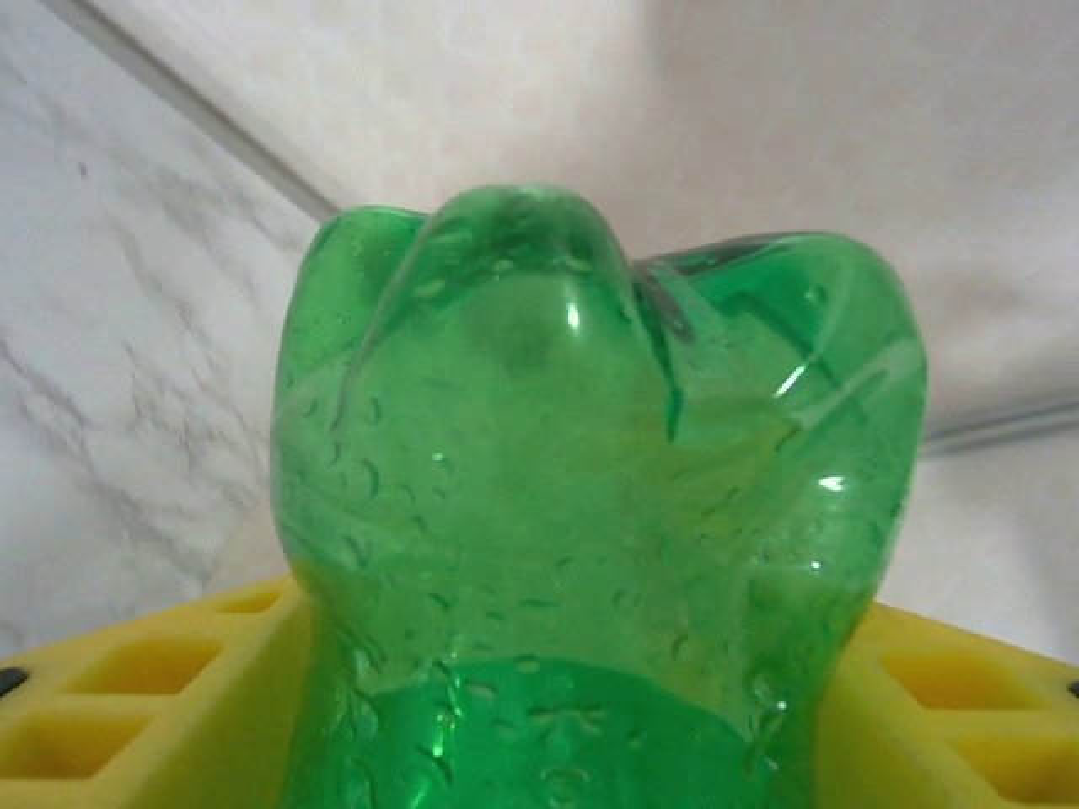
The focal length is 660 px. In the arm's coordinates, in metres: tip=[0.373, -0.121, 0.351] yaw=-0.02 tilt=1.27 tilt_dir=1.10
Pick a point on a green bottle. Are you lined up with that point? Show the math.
Green bottle: at (590, 487)
Where the gripper would land if lowered vertically: (543, 607)
Offset right in the picture ~ -0.026 m, after correcting for the viewing angle (in raw pixels, the point is right of the landing spot)
Offset up in the picture ~ 0.003 m
Picture right, in the arm's axes = (cos(yaw), sin(yaw)) = (cos(-0.02), sin(-0.02)) = (1.000, -0.020)
Picture up, in the arm's axes = (-sin(yaw), cos(yaw)) = (0.020, 1.000)
Move = offset right * picture right + offset up * picture up = -0.026 * (1.000, -0.020) + 0.003 * (0.020, 1.000) = (-0.026, 0.004) m
Goal = tip + move = (0.373, -0.121) + (-0.026, 0.004) = (0.347, -0.117) m
Distance to move = sqrt((-0.026)**2 + 0.004**2) = 0.026 m
Lined up (within 0.02 m)? 0.026 >= 0.02, so no
